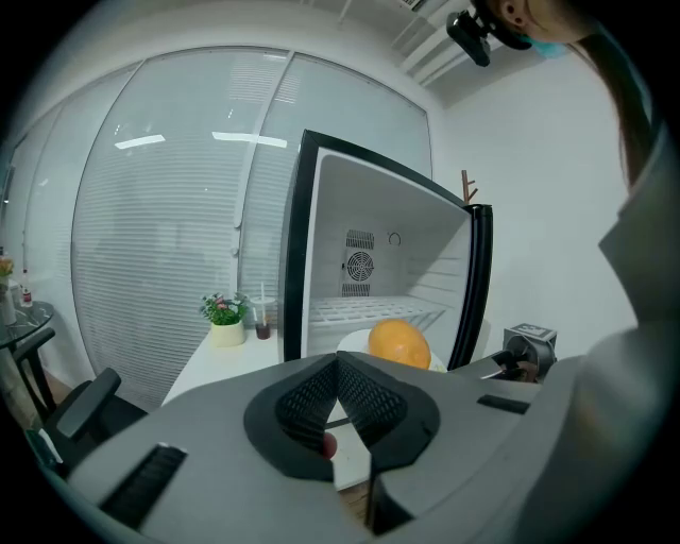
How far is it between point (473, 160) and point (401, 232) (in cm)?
89.9

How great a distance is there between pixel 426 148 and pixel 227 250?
1.372 meters

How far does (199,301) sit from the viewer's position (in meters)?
0.527

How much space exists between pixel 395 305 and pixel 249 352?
0.481m

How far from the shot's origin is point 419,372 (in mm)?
71

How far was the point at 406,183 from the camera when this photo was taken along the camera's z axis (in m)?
0.229

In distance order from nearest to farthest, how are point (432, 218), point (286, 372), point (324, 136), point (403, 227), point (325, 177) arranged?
point (286, 372) < point (324, 136) < point (325, 177) < point (432, 218) < point (403, 227)

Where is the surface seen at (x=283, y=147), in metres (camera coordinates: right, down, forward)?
(-0.252, -0.551, 0.582)

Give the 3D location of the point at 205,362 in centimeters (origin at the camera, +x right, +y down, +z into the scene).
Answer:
(-39.3, 26.8, 34.9)

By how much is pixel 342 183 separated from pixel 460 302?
0.370m

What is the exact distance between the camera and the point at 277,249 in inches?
24.71

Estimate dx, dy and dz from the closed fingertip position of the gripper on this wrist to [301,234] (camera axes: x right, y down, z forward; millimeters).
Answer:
(-52, -95, 64)

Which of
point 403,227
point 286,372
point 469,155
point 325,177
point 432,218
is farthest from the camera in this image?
point 469,155

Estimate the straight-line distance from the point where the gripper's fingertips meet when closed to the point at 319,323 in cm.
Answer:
13.1

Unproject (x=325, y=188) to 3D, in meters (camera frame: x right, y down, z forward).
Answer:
(-0.026, -0.148, 0.267)

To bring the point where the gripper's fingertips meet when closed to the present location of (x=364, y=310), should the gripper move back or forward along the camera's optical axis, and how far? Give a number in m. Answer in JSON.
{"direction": "forward", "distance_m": 0.204}

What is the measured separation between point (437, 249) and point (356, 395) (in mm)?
428

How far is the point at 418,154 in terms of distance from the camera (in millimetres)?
870

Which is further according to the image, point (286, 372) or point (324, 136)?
point (324, 136)

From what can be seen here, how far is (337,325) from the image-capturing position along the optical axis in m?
0.241

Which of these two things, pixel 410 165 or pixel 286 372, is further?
pixel 410 165

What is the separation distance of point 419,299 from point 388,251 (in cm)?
17.2

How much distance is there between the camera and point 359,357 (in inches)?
3.79

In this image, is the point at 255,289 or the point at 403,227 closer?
the point at 403,227

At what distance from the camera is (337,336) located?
17.05 inches

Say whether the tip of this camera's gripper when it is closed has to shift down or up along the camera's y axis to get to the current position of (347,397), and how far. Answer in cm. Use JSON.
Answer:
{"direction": "down", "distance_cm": 2.6}

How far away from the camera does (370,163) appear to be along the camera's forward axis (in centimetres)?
19.9
